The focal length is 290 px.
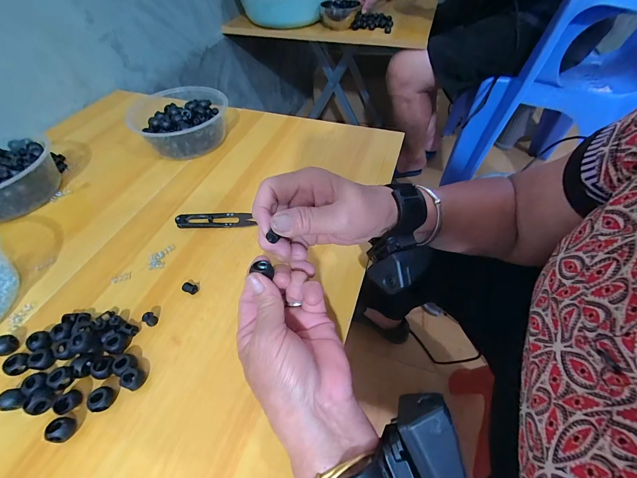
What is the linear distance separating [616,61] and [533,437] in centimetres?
101.8

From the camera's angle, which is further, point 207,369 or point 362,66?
point 362,66

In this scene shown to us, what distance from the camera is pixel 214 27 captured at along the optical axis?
75.6 cm

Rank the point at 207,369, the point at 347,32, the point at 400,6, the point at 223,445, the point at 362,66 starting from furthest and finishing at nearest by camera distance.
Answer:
the point at 362,66 → the point at 400,6 → the point at 347,32 → the point at 207,369 → the point at 223,445

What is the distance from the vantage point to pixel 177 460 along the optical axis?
8.04 inches

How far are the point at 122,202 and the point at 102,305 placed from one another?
14.6 centimetres

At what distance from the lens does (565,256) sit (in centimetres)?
20.9

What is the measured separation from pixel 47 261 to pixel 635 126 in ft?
1.733

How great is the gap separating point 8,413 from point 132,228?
0.189 metres

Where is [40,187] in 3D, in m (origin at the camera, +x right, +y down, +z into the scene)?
(-0.343, -0.063, 0.357)

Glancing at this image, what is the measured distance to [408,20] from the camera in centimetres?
70.2

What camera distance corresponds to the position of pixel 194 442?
21.0cm

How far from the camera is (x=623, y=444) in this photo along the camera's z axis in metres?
0.132

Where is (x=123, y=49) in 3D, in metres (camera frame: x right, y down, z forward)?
(-0.381, -0.372, 0.567)

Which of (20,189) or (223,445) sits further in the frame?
(20,189)

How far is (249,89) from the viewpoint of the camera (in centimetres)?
96.1

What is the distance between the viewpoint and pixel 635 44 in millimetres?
725

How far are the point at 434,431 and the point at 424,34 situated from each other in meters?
0.811

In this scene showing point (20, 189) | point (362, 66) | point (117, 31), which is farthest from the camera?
point (362, 66)

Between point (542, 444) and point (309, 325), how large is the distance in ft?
0.498

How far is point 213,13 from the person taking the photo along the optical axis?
74.7 centimetres

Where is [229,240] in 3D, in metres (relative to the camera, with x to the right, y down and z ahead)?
(-0.102, 0.001, 0.332)

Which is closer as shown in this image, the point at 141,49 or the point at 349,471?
the point at 349,471
